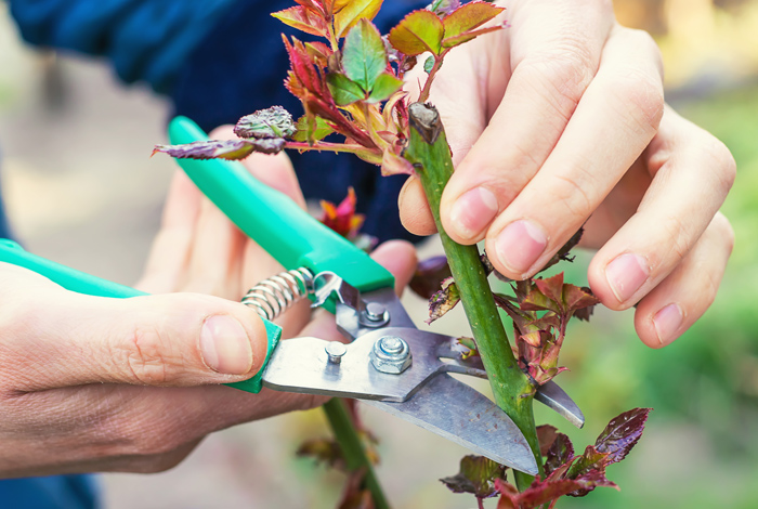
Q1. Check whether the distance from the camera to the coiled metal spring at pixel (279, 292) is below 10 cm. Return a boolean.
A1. False

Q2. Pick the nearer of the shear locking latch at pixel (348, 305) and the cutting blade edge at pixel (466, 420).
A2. Closer: the cutting blade edge

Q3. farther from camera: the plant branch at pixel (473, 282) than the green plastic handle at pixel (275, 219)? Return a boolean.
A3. False

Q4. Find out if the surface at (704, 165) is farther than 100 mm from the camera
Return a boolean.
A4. True

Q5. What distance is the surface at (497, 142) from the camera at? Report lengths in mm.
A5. About 235 mm.

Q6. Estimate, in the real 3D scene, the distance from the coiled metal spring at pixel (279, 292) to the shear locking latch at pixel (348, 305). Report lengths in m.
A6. Around 0.020 m, point to point.

